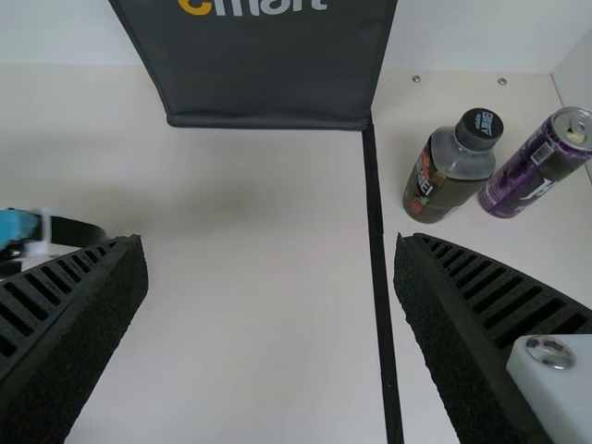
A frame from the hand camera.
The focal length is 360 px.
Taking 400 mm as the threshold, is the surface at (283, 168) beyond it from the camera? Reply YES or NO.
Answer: YES
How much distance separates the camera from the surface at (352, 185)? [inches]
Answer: The depth is 19.9 in.
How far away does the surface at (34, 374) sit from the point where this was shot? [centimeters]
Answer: I'd say 6.3 cm.
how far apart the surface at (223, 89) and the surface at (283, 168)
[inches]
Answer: Straight line: 5.3 in.
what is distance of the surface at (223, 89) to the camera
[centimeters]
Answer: That's 48.7 cm.
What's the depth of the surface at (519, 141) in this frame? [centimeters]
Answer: Looks like 54.7 cm.
